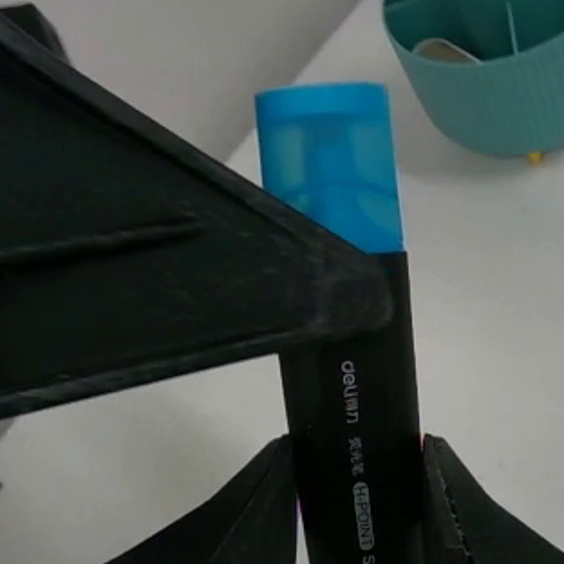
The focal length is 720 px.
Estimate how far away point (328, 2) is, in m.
0.602
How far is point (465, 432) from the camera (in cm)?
39.2
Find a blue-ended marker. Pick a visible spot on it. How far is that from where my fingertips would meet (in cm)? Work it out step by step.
Where the fingertips would meet: at (361, 453), depth ≈ 14.9 cm
Blue-ended marker: at (324, 134), depth ≈ 12.9 cm
Forward = object depth − fingertip depth = 12.9 − 14.9 = -2.0 cm
Right of the fingertips ≈ -0.6 cm
Down from the fingertips ≈ -6.0 cm
Distance = √(forward² + right² + down²) = √((-2.0)² + (-0.6)² + (-6.0)²) = 6.4 cm
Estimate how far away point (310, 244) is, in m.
0.125
